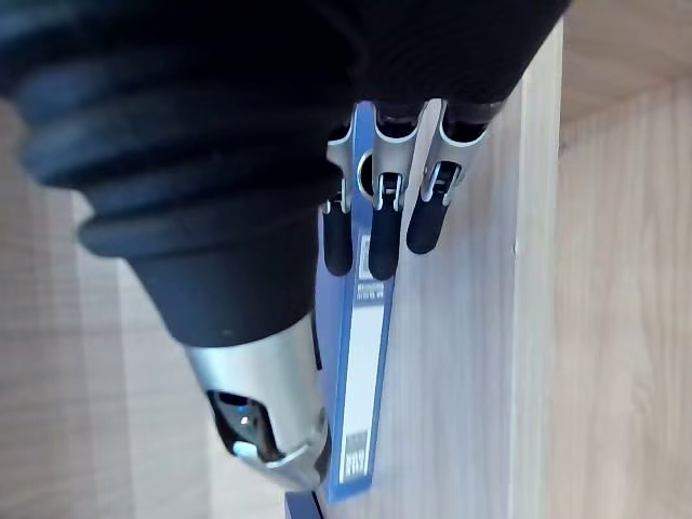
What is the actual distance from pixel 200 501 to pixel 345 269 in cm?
44.8

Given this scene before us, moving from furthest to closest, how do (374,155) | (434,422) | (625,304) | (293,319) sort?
(625,304) → (434,422) → (374,155) → (293,319)

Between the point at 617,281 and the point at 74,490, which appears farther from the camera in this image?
the point at 617,281

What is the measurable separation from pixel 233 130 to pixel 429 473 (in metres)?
0.221

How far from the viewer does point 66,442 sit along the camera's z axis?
36.9 centimetres

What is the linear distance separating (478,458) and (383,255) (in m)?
0.116

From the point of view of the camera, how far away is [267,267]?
6.4 centimetres

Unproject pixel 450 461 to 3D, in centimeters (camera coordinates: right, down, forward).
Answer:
(6.4, 10.8, 18.5)

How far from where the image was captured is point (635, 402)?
40.5 cm

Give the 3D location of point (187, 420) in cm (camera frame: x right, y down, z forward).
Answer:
(-19.2, 18.9, 41.4)

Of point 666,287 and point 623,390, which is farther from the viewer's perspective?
point 623,390

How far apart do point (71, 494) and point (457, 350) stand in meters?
0.476

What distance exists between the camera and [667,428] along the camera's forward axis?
1.220 ft

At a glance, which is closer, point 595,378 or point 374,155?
point 374,155

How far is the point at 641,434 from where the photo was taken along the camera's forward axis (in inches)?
15.67

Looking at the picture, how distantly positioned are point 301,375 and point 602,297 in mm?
509

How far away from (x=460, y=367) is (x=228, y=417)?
0.134 m

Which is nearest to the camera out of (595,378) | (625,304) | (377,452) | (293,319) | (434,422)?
(293,319)

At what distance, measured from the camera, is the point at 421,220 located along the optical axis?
0.138m

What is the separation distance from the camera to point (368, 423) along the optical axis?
23.5cm

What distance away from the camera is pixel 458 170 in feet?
0.391

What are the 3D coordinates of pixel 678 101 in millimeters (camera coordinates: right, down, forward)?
(361, -182, 332)

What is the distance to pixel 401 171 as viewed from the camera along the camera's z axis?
12.9cm
